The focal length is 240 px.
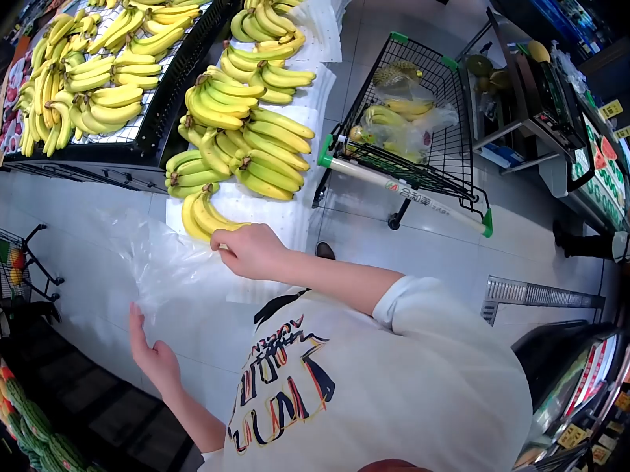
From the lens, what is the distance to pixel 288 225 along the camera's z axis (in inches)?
29.29

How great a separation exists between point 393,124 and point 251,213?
749mm

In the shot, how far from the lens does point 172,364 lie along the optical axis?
0.304 meters

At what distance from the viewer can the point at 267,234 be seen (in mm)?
372

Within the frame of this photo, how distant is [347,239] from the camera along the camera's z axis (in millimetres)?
1513

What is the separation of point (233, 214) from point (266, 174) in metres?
0.175

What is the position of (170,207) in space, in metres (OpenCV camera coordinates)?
(-0.497, -0.098, 0.725)

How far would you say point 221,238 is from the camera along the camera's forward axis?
1.163 ft

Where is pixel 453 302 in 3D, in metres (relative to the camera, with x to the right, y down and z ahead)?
(1.058, 0.510, 1.594)

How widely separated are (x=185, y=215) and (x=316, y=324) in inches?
21.94

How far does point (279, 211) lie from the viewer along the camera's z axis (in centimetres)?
74.9

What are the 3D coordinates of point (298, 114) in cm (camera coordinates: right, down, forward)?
(-5.7, -42.0, 76.6)

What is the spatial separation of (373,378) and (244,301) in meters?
0.581

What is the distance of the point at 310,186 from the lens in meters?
0.800

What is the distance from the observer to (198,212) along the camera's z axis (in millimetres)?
637

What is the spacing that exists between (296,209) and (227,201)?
229mm

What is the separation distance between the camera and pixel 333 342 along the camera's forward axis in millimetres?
289
